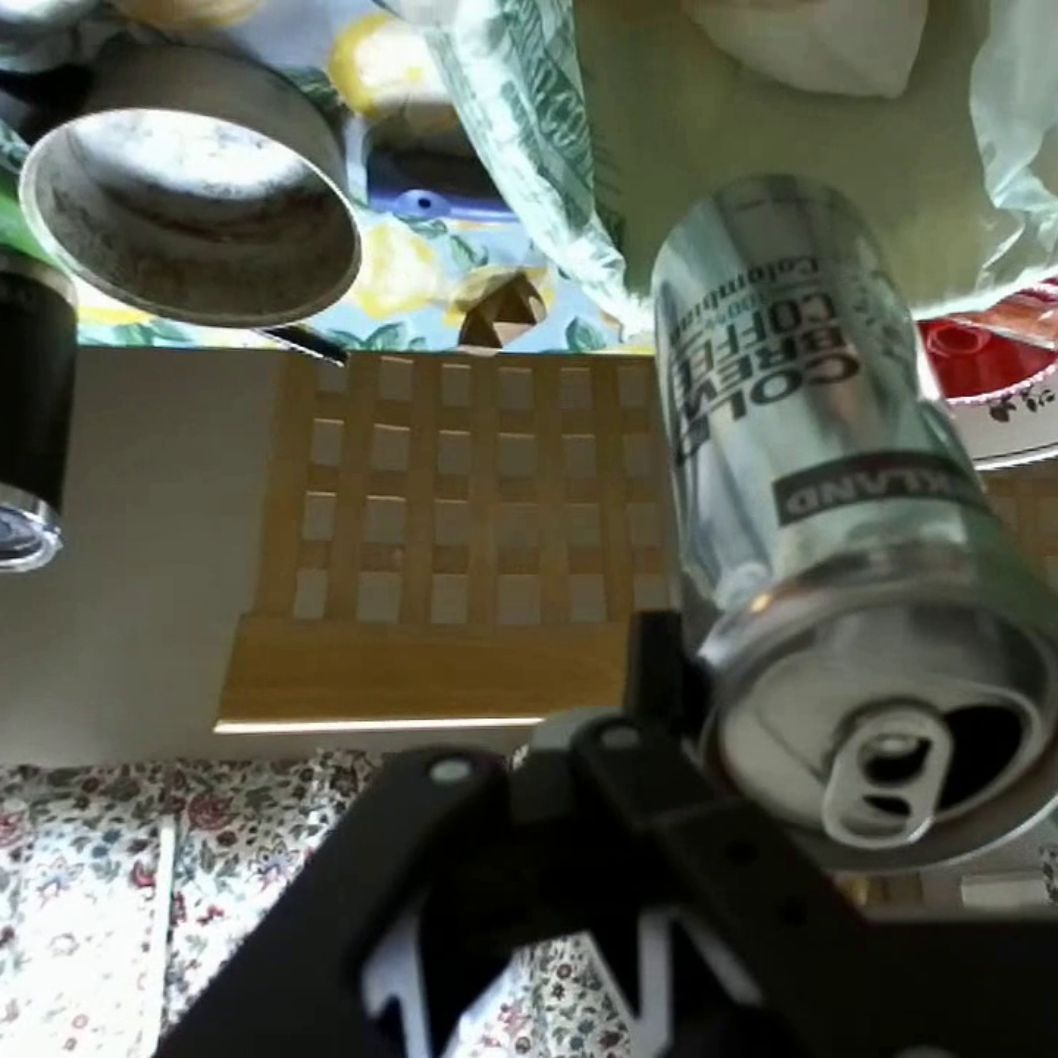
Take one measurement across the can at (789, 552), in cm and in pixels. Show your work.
Physical size ≈ 4.3 cm
Edges: (682, 608), (967, 460)
Apparent size = √((967 − 682)² + (608 − 460)²) = 321 px
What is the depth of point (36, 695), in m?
1.351
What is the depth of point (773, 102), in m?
0.435
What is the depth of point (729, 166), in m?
0.425
